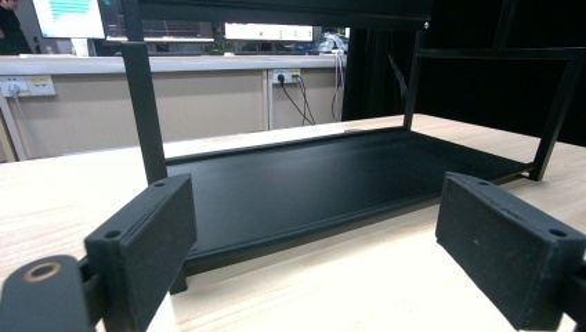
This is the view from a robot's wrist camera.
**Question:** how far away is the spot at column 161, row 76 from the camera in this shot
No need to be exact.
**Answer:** 139 centimetres

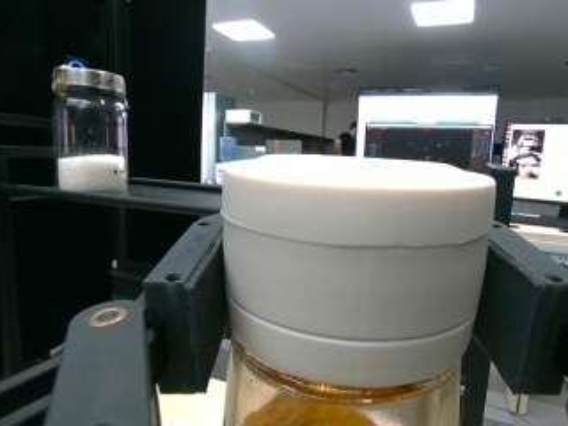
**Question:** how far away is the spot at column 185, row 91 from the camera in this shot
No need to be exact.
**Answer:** 136 centimetres

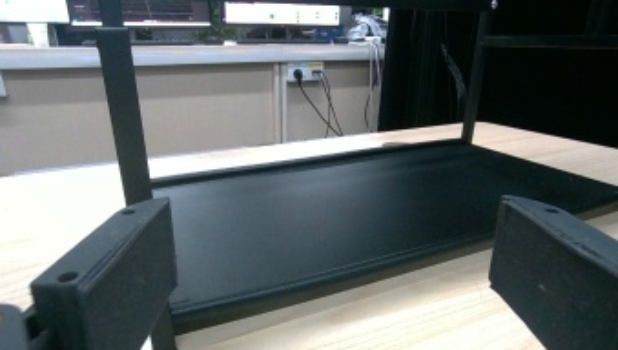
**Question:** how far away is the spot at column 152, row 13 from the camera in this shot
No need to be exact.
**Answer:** 175 centimetres

